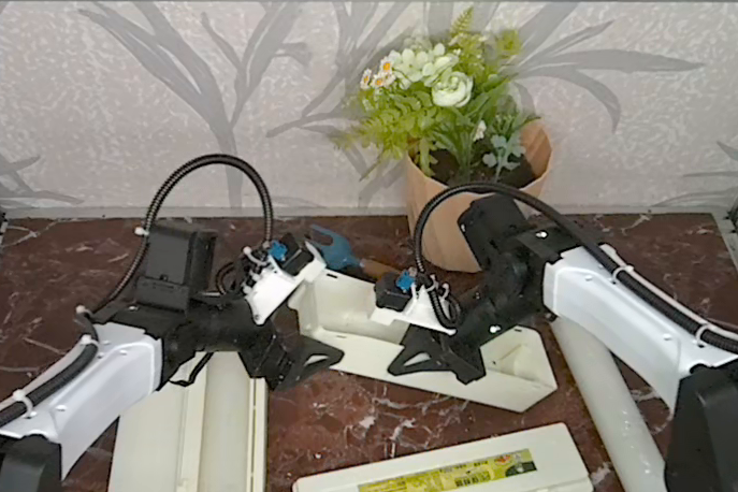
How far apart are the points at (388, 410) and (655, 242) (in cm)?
51.2
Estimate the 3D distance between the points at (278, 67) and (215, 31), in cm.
9.7
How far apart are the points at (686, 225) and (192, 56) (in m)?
0.781
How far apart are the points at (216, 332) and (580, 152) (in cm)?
68.8
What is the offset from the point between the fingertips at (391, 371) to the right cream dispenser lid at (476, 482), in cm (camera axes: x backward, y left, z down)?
-1.5, -9.9, 13.1
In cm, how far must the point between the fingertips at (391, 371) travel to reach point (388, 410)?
13.1
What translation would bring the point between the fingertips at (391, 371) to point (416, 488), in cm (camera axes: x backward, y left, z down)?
-1.3, -2.9, 13.6
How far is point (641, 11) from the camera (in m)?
1.019
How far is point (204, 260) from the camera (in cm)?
75.8
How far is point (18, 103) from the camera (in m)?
1.116
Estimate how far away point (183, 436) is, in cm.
89.9
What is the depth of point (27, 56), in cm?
105.7
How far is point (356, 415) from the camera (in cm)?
101.0
